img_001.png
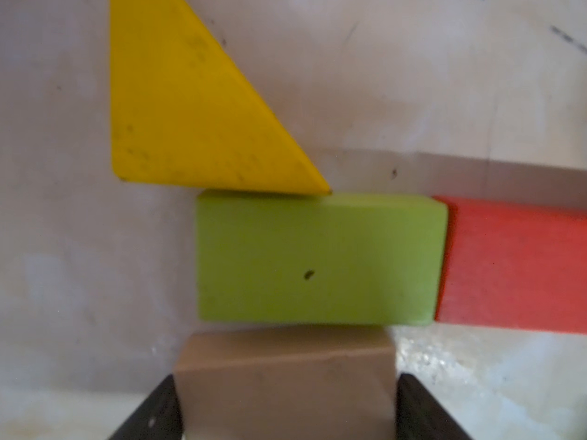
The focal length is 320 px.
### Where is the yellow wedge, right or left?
Left.

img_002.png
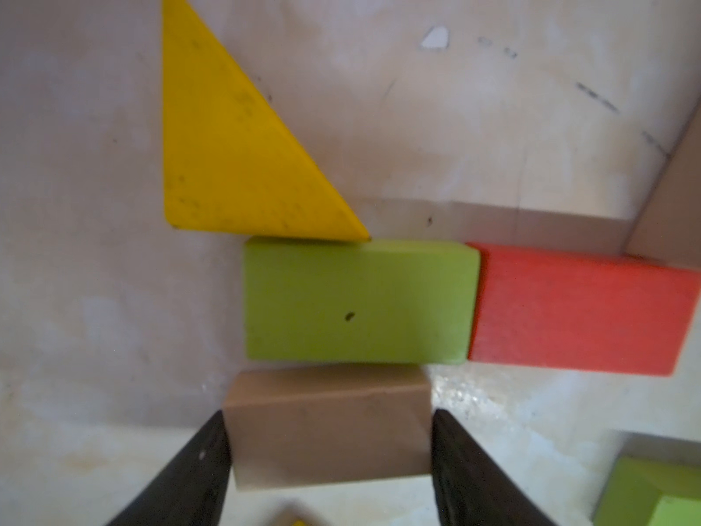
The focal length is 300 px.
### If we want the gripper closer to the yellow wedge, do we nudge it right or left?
Left.

